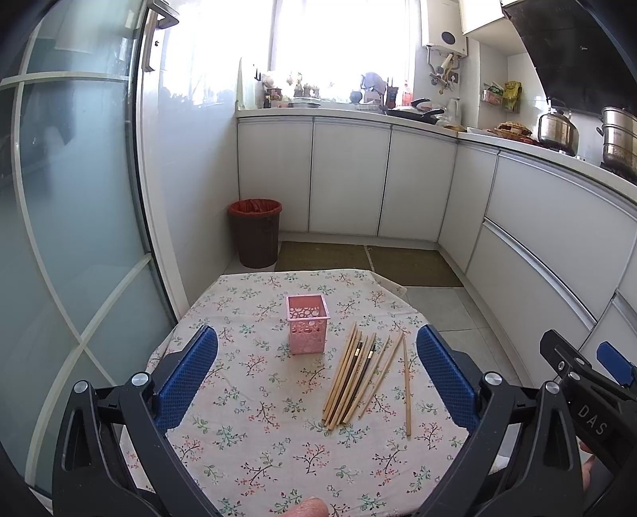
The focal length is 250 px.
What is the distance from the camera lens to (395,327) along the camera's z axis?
54.7 cm

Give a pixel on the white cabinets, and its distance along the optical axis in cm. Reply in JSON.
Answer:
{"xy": [350, 175], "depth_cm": 122.5}

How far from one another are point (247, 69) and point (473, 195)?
136.1cm

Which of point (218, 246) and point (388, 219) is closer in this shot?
point (218, 246)

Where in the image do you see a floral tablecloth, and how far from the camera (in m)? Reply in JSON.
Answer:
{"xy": [254, 457], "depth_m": 0.276}

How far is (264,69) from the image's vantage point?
4.443ft

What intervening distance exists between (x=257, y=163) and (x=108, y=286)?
1057 millimetres

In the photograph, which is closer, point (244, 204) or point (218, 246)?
point (218, 246)

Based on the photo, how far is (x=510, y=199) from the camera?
0.725 meters

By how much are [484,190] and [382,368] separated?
3.090 feet

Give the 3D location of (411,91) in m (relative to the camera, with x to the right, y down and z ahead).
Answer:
(0.679, -1.234, 1.392)

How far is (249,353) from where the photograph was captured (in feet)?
1.514

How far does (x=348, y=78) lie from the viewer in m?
1.435

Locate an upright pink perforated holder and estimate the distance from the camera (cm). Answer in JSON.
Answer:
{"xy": [307, 324], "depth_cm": 42.8}

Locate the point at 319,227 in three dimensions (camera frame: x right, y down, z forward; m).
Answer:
(0.005, -0.185, 1.391)

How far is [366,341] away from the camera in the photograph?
51.0cm

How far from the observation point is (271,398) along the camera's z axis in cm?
37.8

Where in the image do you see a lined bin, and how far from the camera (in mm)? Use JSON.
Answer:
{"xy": [255, 232], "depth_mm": 1107}

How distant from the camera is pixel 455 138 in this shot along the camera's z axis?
1.078 metres

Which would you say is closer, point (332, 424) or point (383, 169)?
point (332, 424)

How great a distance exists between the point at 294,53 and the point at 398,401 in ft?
6.878
